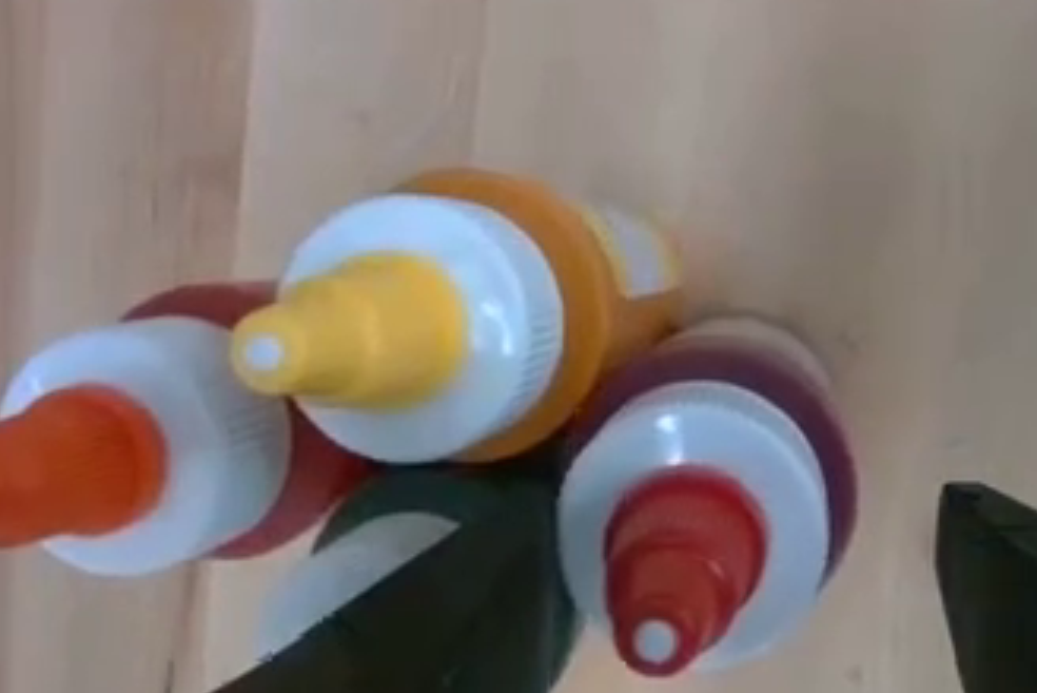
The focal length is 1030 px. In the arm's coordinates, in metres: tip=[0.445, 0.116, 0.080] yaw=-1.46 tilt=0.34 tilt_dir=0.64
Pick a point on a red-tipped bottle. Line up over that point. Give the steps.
Red-tipped bottle: at (693, 514)
Going straight down, the gripper lands at: (771, 539)
Error right in the picture ≈ -0.005 m
Error up in the picture ≈ 0.006 m
Picture right, in the arm's axes = (cos(yaw), sin(yaw)) = (cos(-1.46), sin(-1.46)) = (0.111, -0.994)
Picture up, in the arm's axes = (-sin(yaw), cos(yaw)) = (0.994, 0.111)
Move = error right × picture right + error up × picture up = -0.005 × (0.111, -0.994) + 0.006 × (0.994, 0.111) = (0.005, 0.006) m
New position = tip + move = (0.445, 0.116) + (0.005, 0.006) = (0.450, 0.122) m
Distance to move = √(0.005² + 0.006²) = 0.008 m
Already lined up (within 0.02 m)? 0.008 < 0.02, so yes
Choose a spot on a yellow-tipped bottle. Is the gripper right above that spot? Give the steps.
Yellow-tipped bottle: at (460, 321)
Going straight down, the gripper lands at: (771, 539)
Error right in the picture ≈ -0.029 m
Error up in the picture ≈ 0.023 m
Picture right, in the arm's axes = (cos(yaw), sin(yaw)) = (cos(-1.46), sin(-1.46)) = (0.111, -0.994)
Picture up, in the arm's axes = (-sin(yaw), cos(yaw)) = (0.994, 0.111)
Move = error right × picture right + error up × picture up = -0.029 × (0.111, -0.994) + 0.023 × (0.994, 0.111) = (0.020, 0.031) m
New position = tip + move = (0.445, 0.116) + (0.020, 0.031) = (0.465, 0.147) m
Distance to move = √(0.020² + 0.031²) = 0.037 m
Lined up (within 0.02 m)? 0.037 ≥ 0.02, so no
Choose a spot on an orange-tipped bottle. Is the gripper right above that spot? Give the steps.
Orange-tipped bottle: at (112, 473)
Going straight down, the gripper lands at: (771, 539)
Error right in the picture ≈ -0.063 m
Error up in the picture ≈ 0.008 m
Picture right, in the arm's axes = (cos(yaw), sin(yaw)) = (cos(-1.46), sin(-1.46)) = (0.111, -0.994)
Picture up, in the arm's axes = (-sin(yaw), cos(yaw)) = (0.994, 0.111)
Move = error right × picture right + error up × picture up = -0.063 × (0.111, -0.994) + 0.008 × (0.994, 0.111) = (0.001, 0.064) m
New position = tip + move = (0.445, 0.116) + (0.001, 0.064) = (0.446, 0.180) m
Distance to move = √(0.001² + 0.064²) = 0.064 m
Lined up (within 0.02 m)? 0.064 ≥ 0.02, so no
